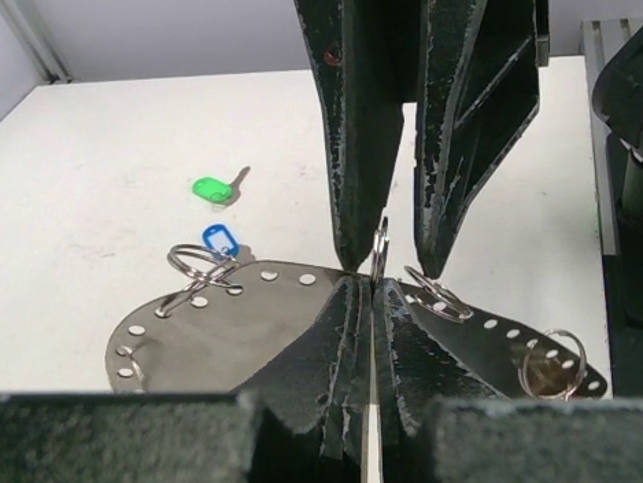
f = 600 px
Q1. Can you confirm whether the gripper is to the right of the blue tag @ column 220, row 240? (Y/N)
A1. Y.

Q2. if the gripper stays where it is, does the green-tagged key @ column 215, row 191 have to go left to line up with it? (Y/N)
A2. N.

